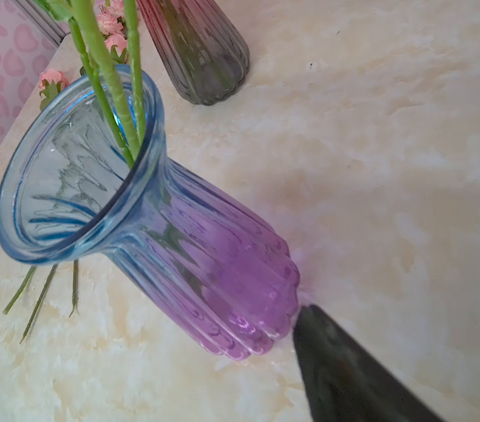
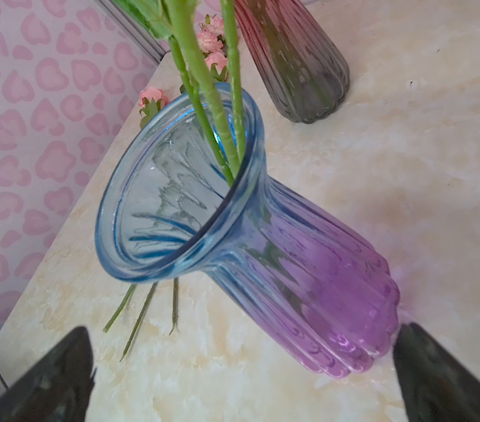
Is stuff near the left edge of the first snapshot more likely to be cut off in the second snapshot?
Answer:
No
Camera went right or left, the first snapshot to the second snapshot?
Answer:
Left
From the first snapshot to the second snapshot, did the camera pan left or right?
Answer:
Left
